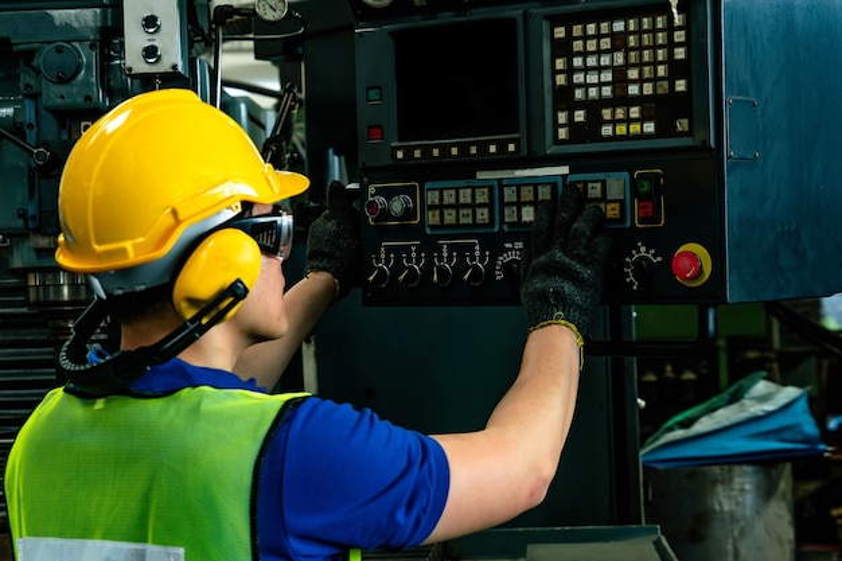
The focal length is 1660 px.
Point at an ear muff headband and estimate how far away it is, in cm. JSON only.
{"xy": [139, 357], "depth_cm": 185.8}
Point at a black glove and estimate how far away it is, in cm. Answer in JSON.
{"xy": [564, 264], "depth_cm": 213.9}
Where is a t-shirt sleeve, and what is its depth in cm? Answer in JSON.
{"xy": [358, 479], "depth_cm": 182.2}
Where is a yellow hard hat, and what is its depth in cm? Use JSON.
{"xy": [158, 180], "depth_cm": 190.2}
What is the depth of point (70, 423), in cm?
192.9
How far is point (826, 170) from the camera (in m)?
2.360
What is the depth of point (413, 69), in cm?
235.5
